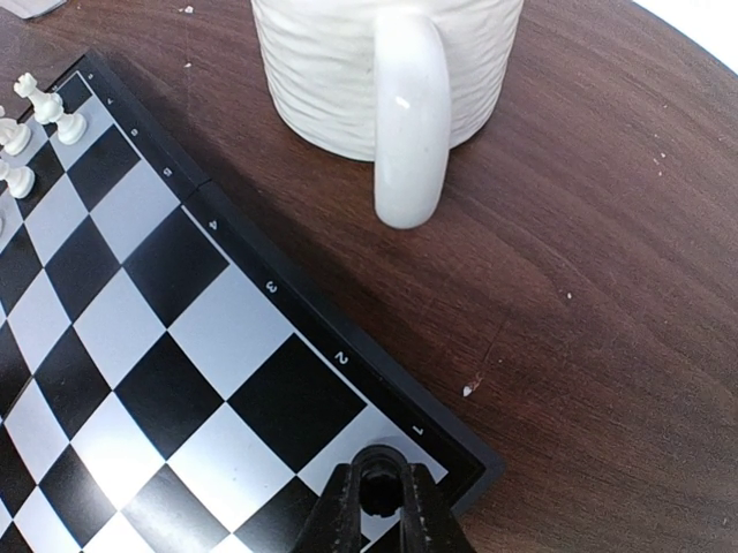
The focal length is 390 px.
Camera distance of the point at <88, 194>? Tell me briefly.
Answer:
Close to 5 inches.
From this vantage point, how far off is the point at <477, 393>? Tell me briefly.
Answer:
That's 5 inches.
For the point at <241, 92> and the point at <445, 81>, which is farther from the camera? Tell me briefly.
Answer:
The point at <241, 92> is the more distant one.
